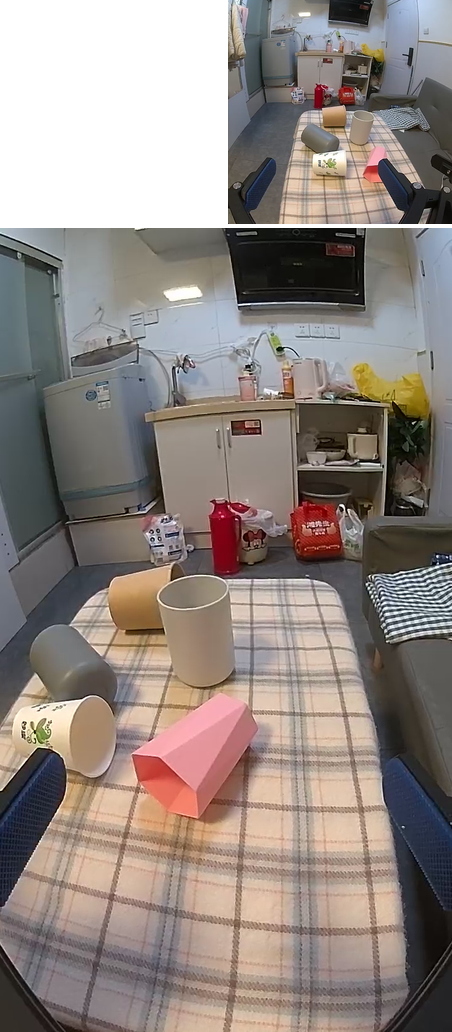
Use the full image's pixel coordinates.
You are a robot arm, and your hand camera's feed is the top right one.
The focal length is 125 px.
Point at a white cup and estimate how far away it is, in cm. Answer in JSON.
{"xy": [361, 127], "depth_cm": 37.8}
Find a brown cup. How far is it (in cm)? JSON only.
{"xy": [334, 115], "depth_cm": 46.4}
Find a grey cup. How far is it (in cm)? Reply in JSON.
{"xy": [320, 138], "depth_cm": 34.7}
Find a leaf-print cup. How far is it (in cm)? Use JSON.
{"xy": [329, 163], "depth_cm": 28.3}
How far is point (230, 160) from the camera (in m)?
0.868
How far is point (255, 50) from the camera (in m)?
1.375
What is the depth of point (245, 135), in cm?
119.6
